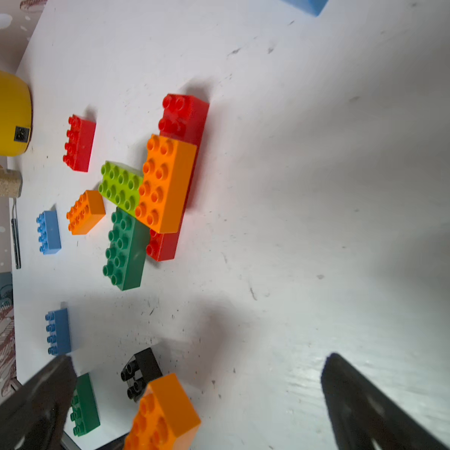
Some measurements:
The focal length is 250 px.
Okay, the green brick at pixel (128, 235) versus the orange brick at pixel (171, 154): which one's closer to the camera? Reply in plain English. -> The orange brick is closer to the camera.
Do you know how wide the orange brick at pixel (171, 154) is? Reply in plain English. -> Looks like 3.5 cm.
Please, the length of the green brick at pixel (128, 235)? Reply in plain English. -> That's around 6.3 cm.
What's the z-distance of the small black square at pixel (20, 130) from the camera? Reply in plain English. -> 51.1 cm or so.
